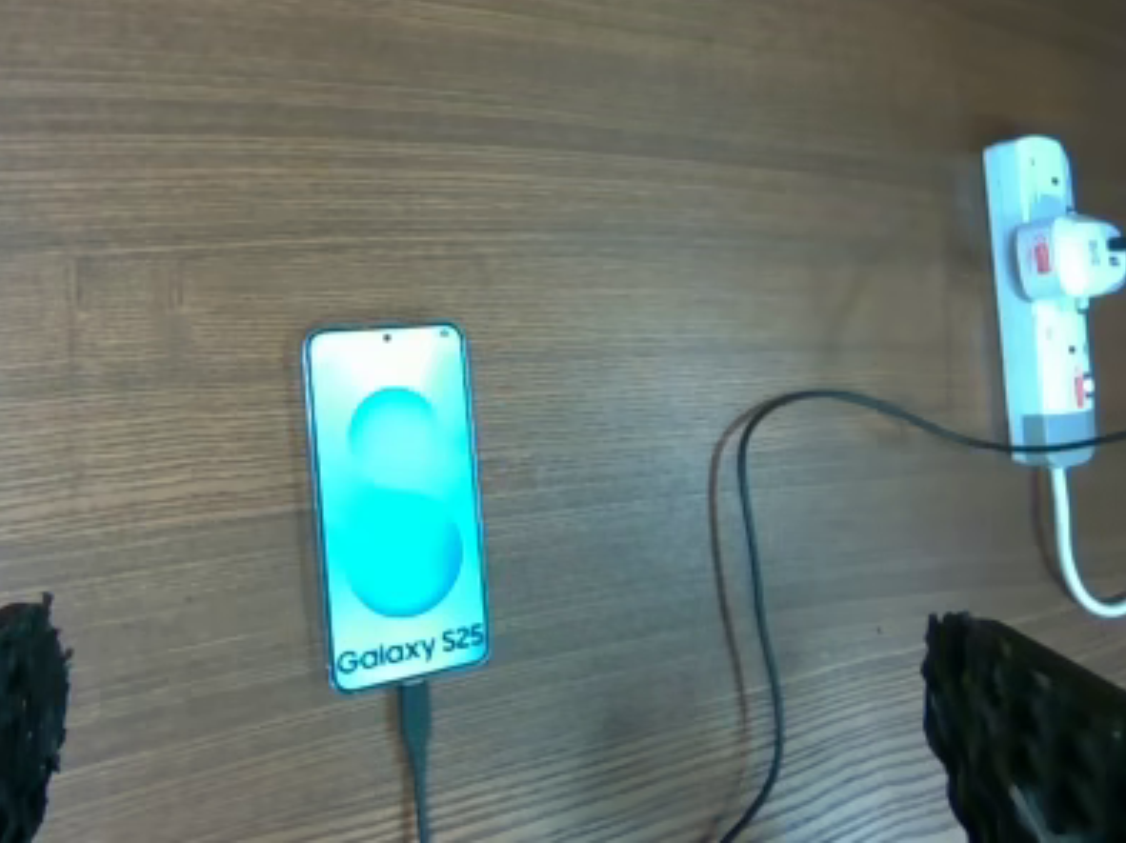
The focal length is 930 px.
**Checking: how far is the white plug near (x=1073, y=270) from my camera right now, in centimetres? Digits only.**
53.6

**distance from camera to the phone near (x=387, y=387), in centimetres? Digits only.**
38.5

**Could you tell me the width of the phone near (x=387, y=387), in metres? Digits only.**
0.068

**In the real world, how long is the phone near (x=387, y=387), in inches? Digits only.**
5.7

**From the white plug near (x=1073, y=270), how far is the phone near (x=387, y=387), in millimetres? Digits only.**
411

